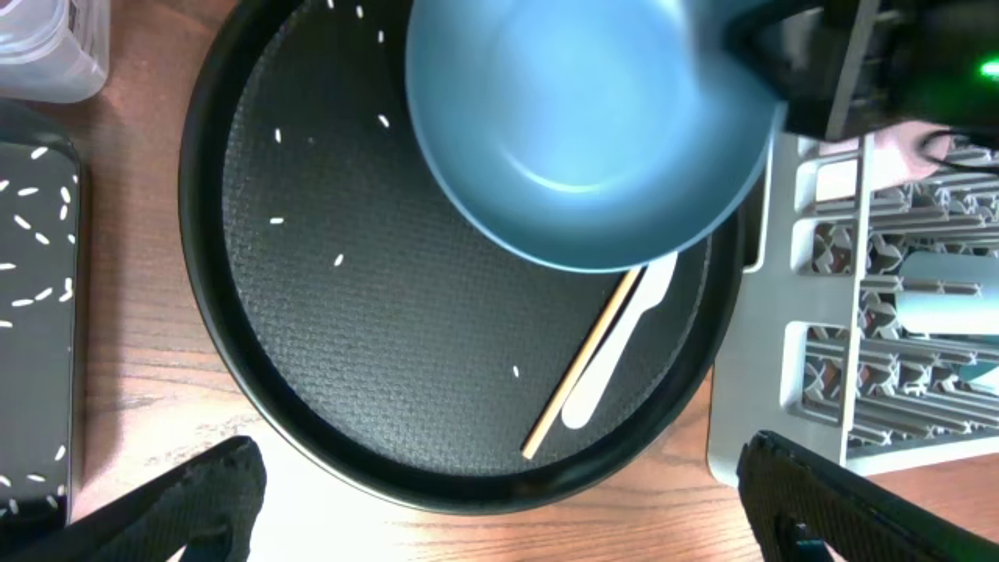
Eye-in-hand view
### Along the approach axis only, how far from the fingertips to the chopstick?
(A) 5 in (B) 9 in
B

### How far past the fingertips, in the pointing direction, is the round tray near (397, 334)?
(A) 1 in (B) 7 in (C) 2 in (D) 3 in
B

### So is the round tray left of the fingers, or right of them?
(A) right (B) left
B

